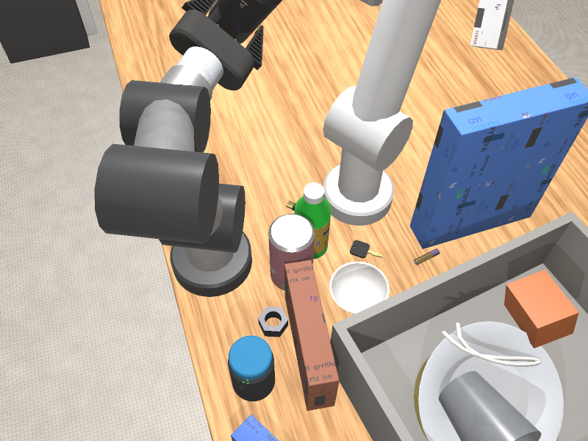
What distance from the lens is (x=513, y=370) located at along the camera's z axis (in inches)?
30.26

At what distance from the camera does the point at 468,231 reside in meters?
0.957

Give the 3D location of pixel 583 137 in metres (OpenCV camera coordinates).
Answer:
(0.548, -0.158, 1.103)

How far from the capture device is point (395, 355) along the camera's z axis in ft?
2.772

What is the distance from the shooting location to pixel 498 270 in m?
0.857

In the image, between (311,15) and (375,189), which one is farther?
(311,15)

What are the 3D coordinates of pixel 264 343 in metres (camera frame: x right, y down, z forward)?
(-0.039, 0.159, 0.756)

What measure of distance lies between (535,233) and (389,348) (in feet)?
0.869

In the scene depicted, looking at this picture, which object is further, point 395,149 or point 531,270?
point 531,270

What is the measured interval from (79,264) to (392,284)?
3.721 feet

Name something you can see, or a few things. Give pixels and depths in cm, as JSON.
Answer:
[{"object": "key", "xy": [362, 250], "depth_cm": 94.8}, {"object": "box", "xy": [310, 336], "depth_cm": 75.8}]

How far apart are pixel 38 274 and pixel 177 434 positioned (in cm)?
64.5

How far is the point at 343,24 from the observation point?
1.297 m

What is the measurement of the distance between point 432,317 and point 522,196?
24.3 centimetres

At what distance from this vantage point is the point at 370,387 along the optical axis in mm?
698

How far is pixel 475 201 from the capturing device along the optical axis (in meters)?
0.884

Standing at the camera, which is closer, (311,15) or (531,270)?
(531,270)

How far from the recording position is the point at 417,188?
3.373ft
